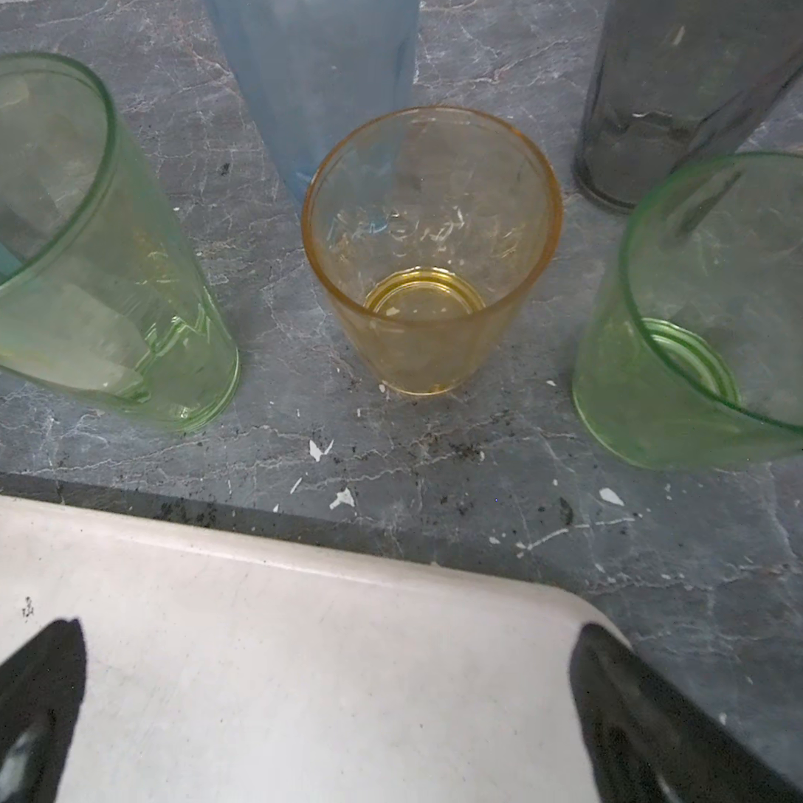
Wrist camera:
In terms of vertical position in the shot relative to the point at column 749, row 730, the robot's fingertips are further up.
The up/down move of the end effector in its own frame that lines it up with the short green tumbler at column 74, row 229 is 6.1 cm up.
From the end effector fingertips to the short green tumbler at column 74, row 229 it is 10.4 cm.
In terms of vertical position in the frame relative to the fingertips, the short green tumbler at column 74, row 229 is further up.
